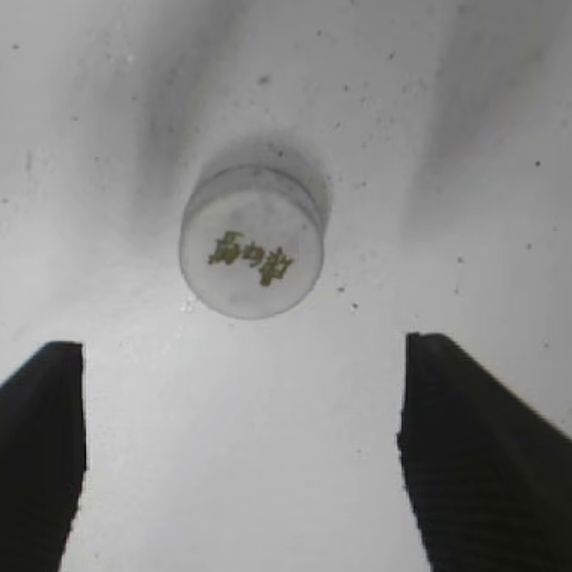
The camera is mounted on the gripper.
### Work out how far the gripper fingertips are from the cap at (252, 251). Give it in inches. Tell me briefly.
Approximately 1.4 inches.

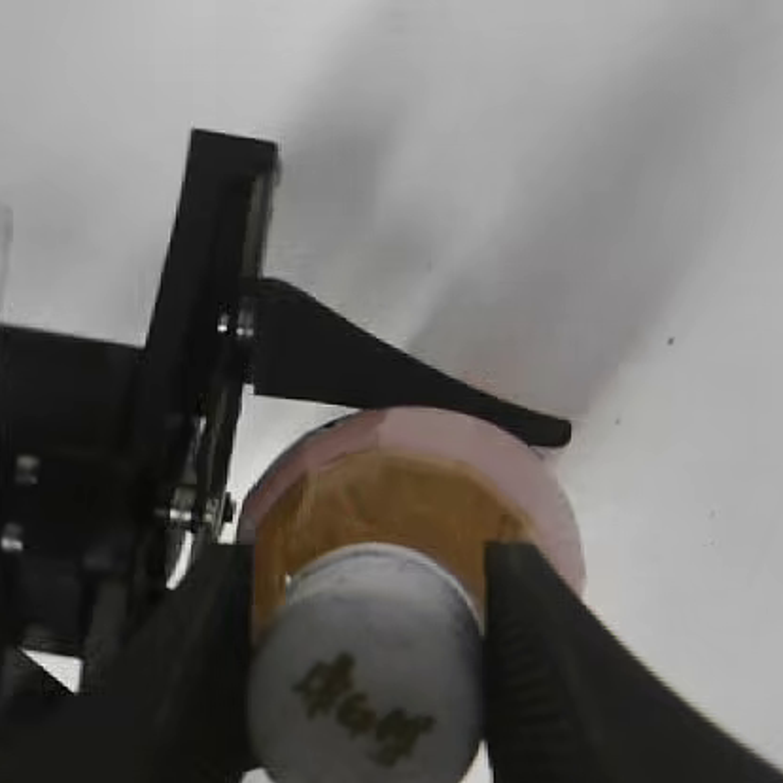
### Work out how far the gripper fingertips are from the cap at (365, 681). Give it in inches. Tell me briefly.
Approximately 0.8 inches.

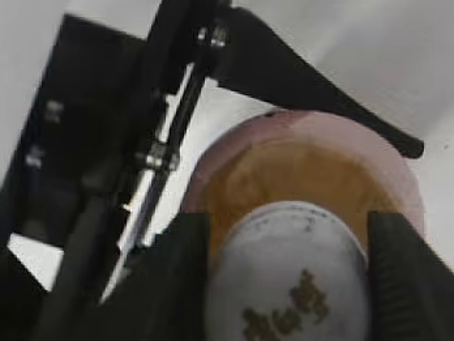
### Work out how far the gripper fingertips are from the cap at (287, 299). Give it in inches. Tell me briefly.
Approximately 0.8 inches.

